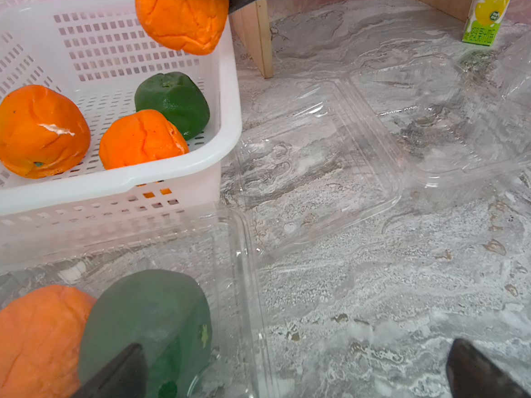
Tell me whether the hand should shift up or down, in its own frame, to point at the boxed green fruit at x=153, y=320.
Down
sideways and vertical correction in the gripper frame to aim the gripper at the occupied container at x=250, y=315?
Left: 3.4 centimetres and down: 9.0 centimetres
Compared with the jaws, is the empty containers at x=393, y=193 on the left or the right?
Right
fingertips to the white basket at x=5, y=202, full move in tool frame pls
Left: 14.7 centimetres, up: 0.9 centimetres and forward: 7.1 centimetres
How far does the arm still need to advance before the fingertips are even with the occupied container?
9.2 centimetres
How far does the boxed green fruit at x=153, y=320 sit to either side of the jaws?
Left: 7.4 centimetres
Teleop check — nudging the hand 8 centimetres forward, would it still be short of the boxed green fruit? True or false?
False
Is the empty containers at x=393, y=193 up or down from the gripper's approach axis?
Down
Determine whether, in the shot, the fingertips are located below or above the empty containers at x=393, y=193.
Below
